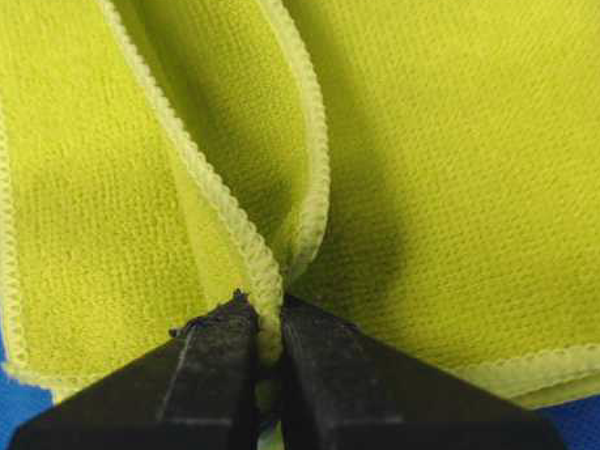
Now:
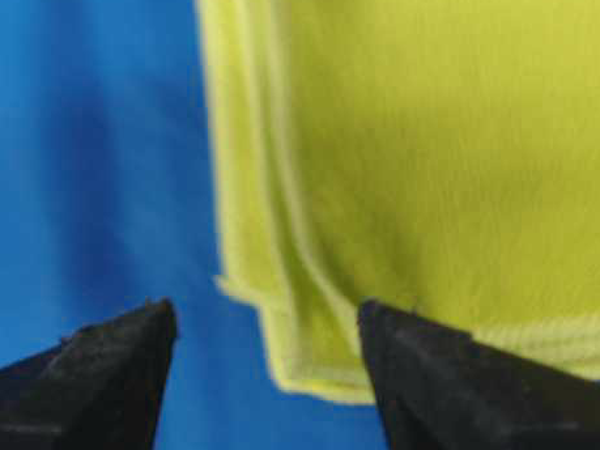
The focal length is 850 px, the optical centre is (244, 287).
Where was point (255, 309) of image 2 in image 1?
[45, 392]
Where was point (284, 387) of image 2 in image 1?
out of view
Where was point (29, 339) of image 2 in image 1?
out of view
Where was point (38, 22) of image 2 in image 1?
out of view
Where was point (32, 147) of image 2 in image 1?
out of view
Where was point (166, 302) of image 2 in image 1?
on the gripper
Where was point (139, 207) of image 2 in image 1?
out of view
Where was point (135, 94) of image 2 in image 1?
out of view
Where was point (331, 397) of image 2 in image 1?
out of view
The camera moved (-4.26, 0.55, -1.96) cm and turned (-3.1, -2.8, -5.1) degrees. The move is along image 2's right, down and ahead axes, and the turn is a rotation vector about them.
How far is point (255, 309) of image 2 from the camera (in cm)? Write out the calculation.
Same point in image 1: (45, 392)
Lens distortion: small
With the camera's turn undone = (45, 392) rotated by (3.1, 2.8, 5.1) degrees = (83, 329)
Parallax in x = 83 − 255 = -172 px
Pixels from centre = 83 − 244 = -161 px
Depth = (focal length × move right − pixels from centre × move ahead) / parallax = (850 × (-4.26) − (-161) × (-1.96)) / (-172) = (-3621 − 315.56) / (-172) = -3936.56 / (-172) = 22.9 cm
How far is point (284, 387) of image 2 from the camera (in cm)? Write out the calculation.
Same point in image 1: out of view, so can't triangulate
Depth by eye ≈ 22.9 cm
